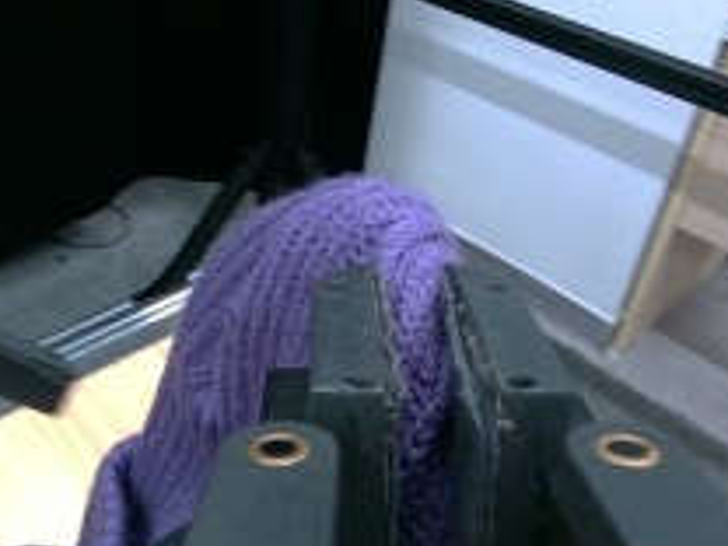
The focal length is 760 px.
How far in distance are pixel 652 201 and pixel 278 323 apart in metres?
1.403

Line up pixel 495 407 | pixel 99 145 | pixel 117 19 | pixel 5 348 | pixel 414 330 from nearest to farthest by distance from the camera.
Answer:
pixel 495 407
pixel 414 330
pixel 5 348
pixel 117 19
pixel 99 145

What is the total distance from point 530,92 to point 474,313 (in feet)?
4.914

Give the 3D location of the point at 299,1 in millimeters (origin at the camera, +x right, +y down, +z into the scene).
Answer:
(-118, -494, 1385)

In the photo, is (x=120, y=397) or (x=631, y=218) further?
(x=631, y=218)

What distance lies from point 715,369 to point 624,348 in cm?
18.9

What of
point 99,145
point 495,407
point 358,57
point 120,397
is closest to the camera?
point 495,407

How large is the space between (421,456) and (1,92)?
1.555 metres

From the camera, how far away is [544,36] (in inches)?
43.72

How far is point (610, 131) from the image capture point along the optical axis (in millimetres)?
1426

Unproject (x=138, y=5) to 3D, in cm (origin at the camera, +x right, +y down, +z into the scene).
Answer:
(-46.1, -54.6, 154.2)

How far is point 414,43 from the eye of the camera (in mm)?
1671

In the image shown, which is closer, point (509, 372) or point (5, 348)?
point (509, 372)

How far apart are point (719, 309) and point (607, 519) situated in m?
1.875

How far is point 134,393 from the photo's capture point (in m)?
0.597

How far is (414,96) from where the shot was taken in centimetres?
172.6

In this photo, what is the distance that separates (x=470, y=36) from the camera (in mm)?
1562

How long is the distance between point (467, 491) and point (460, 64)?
5.250 feet

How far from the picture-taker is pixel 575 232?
156.3cm

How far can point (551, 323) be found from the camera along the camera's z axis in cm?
166.2

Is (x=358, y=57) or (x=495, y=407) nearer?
(x=495, y=407)

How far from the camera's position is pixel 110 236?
183.0cm

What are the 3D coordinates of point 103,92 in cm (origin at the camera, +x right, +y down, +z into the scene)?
(-55.3, -38.2, 159.9)
